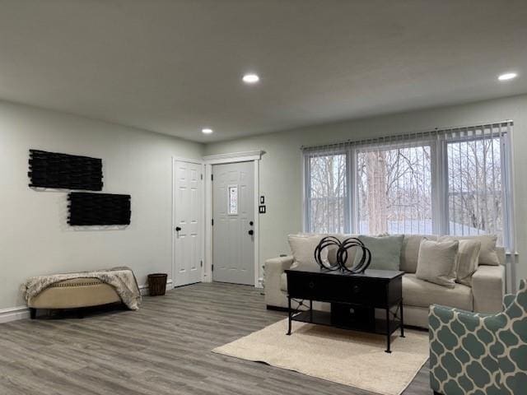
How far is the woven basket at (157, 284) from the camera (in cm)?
578.5
